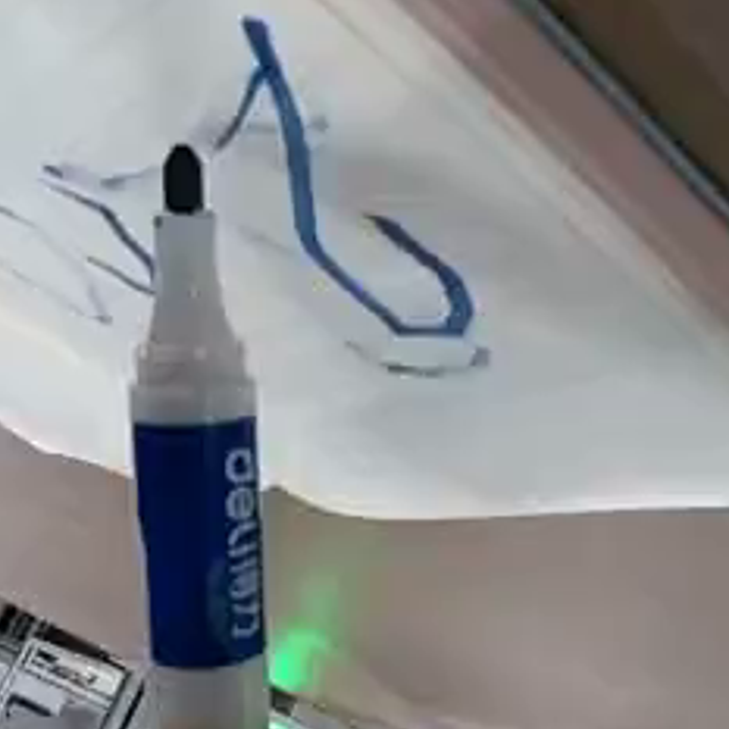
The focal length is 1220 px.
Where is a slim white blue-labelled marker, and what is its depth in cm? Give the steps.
Location: (195, 386)
Edges: (151, 657), (263, 651)
Size in pixels = sqrt((263 - 151)**2 + (657 - 651)**2) = 112 px
True size ~ 1.2 cm
Distance from the camera = focal length * true size / size in pixels = 1220 * 1.2 / 112 = 13.1 cm
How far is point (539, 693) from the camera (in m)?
0.431
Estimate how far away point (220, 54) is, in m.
0.122
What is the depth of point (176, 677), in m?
0.128
